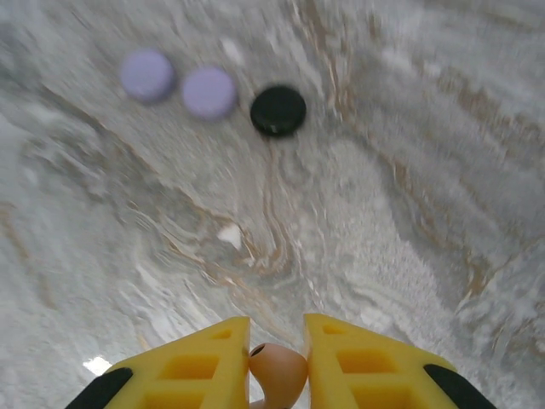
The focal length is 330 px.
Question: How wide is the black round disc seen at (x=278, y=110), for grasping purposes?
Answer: 48 millimetres

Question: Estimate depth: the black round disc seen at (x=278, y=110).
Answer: 283 millimetres

